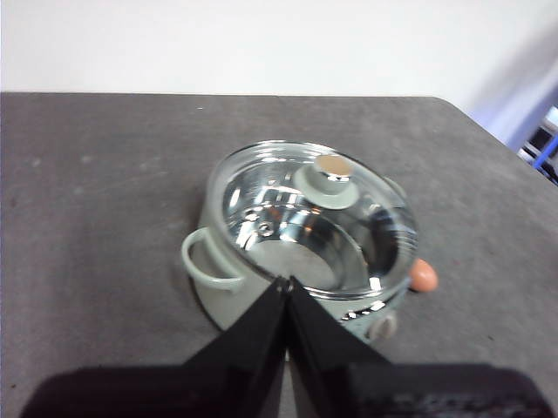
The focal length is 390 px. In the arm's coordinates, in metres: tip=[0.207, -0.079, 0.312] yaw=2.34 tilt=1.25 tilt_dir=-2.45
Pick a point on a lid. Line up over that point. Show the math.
Lid: at (315, 217)
Where the gripper would land: below the image
Offset right in the image ≈ 0.093 m
Offset up in the image ≈ 0.315 m
Image right, in the arm's axes = (cos(yaw), sin(yaw)) = (cos(2.34), sin(2.34)) = (-0.696, 0.718)
Image up, in the arm's axes = (-sin(yaw), cos(yaw)) = (-0.718, -0.696)
Move = offset right × image right + offset up × image up = 0.093 × (-0.696, 0.718) + 0.315 × (-0.718, -0.696) = (-0.291, -0.152) m
Target = tip + move = (0.207, -0.079) + (-0.291, -0.152) = (-0.084, -0.231) m
Length of the move = √((-0.291)² + (-0.152)²) = 0.328 m
Already lined up (within 0.02 m)? 0.328 ≥ 0.02, so no
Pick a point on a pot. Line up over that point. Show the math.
Pot: at (219, 295)
Where the gripper would land: below the image
Offset right in the image ≈ -0.017 m
Offset up in the image ≈ 0.160 m
Image right, in the arm's axes = (cos(yaw), sin(yaw)) = (cos(2.34), sin(2.34)) = (-0.696, 0.718)
Image up, in the arm's axes = (-sin(yaw), cos(yaw)) = (-0.718, -0.696)
Move = offset right × image right + offset up × image up = -0.017 × (-0.696, 0.718) + 0.160 × (-0.718, -0.696) = (-0.103, -0.124) m
Target = tip + move = (0.207, -0.079) + (-0.103, -0.124) = (0.104, -0.203) m
Length of the move = √((-0.103)² + (-0.124)²) = 0.161 m
Already lined up (within 0.02 m)? 0.161 ≥ 0.02, so no
